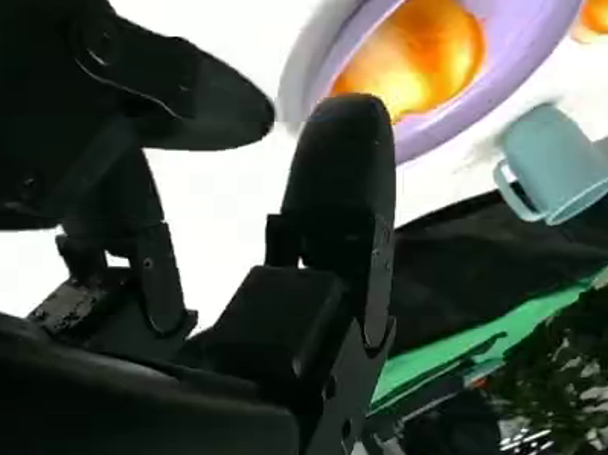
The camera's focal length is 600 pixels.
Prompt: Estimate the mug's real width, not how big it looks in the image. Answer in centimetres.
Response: Looks like 9.2 centimeters.

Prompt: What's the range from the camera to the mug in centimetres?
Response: That's 54.0 centimeters.

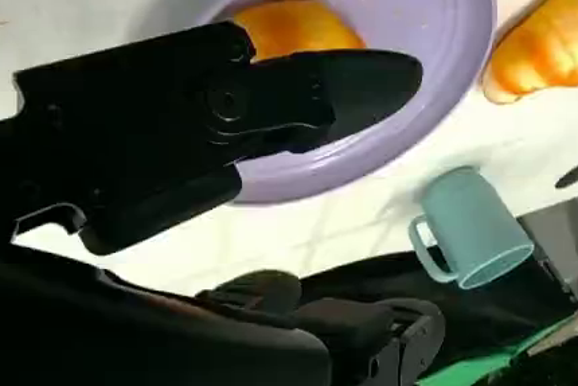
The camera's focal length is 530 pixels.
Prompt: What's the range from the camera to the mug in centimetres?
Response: That's 46.4 centimeters.

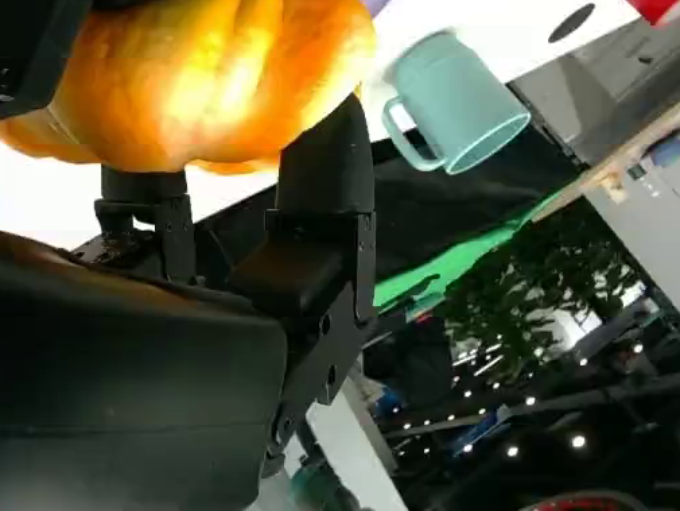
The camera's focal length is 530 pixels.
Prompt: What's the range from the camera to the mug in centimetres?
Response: That's 39.5 centimeters.

